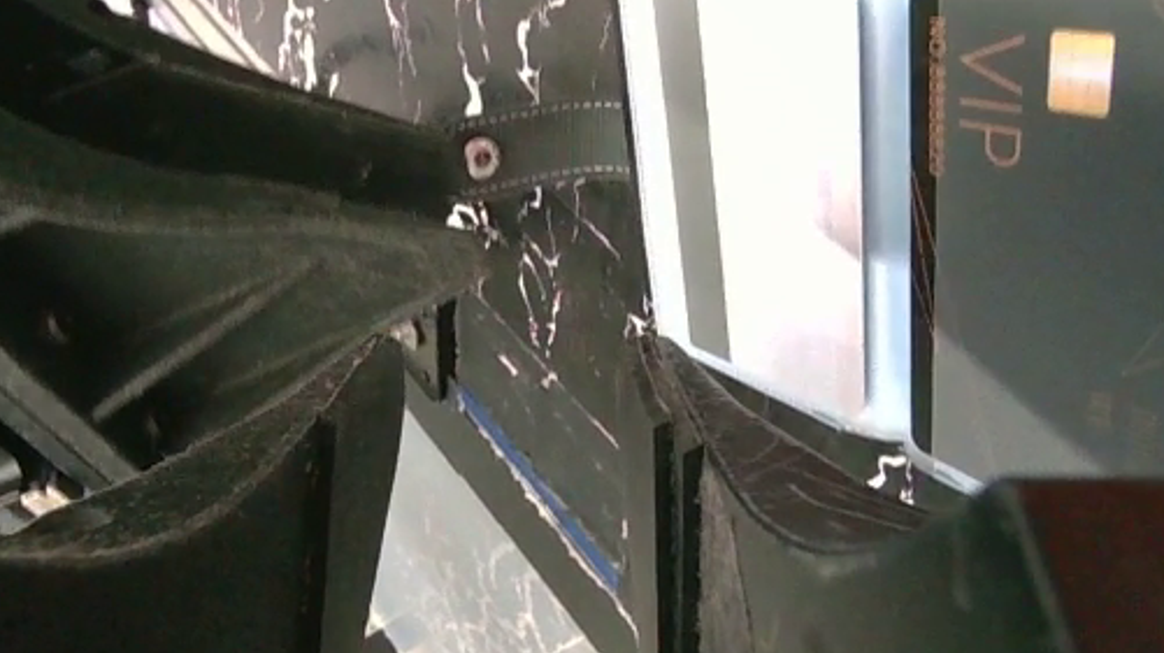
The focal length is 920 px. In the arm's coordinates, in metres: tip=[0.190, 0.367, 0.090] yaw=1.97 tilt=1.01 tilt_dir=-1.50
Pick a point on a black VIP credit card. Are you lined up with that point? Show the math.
Black VIP credit card: pixel (1107, 135)
Where the gripper would land if lowered straight down: (783, 231)
Error right in the image ~ 0.050 m
Error up in the image ~ 0.044 m
Image right, in the arm's axes = (cos(yaw), sin(yaw)) = (cos(1.97), sin(1.97)) = (-0.389, 0.921)
Image up, in the arm's axes = (-sin(yaw), cos(yaw)) = (-0.921, -0.389)
Move = error right * image right + error up * image up = 0.050 * (-0.389, 0.921) + 0.044 * (-0.921, -0.389) = (-0.060, 0.029) m
Goal = tip + move = (0.190, 0.367) + (-0.060, 0.029) = (0.130, 0.396) m
Distance to move = sqrt((-0.060)**2 + 0.029**2) = 0.067 m
Lined up (within 0.02 m)? 0.067 >= 0.02, so no
